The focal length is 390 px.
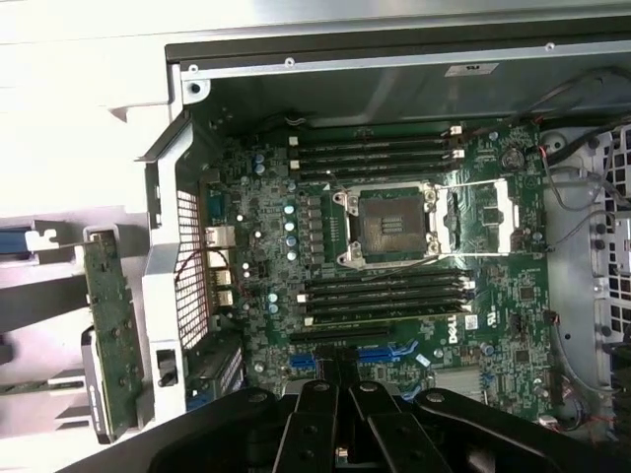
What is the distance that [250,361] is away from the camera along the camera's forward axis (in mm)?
355

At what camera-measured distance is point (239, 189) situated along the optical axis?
0.350 meters

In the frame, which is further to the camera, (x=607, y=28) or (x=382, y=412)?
(x=607, y=28)

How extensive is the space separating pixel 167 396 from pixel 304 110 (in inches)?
8.96

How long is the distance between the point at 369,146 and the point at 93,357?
11.15 inches

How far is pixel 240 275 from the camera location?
0.347 meters

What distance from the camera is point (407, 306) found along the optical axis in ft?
1.163

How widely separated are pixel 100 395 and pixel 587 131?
488 millimetres

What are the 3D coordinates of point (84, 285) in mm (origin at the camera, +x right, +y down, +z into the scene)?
(-211, 40, 354)

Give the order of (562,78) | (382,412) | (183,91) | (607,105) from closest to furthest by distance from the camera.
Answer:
(382,412) < (183,91) < (562,78) < (607,105)

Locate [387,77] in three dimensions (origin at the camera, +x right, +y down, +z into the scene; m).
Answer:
(0.047, -0.106, 0.249)

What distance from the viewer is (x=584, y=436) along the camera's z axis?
1.187 feet

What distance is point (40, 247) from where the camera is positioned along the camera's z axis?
24.2 cm

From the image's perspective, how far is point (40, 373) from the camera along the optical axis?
36.4 centimetres

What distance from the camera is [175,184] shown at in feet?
0.711

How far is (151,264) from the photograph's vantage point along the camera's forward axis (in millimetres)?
206

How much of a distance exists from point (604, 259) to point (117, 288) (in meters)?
0.446

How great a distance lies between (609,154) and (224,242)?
1.128ft

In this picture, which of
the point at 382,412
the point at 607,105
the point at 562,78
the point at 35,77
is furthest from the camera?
the point at 35,77

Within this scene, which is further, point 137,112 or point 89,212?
point 89,212

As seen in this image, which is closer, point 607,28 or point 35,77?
point 607,28

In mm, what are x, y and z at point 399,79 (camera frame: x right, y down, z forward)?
(56, -107, 255)

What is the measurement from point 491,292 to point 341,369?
27.1 cm
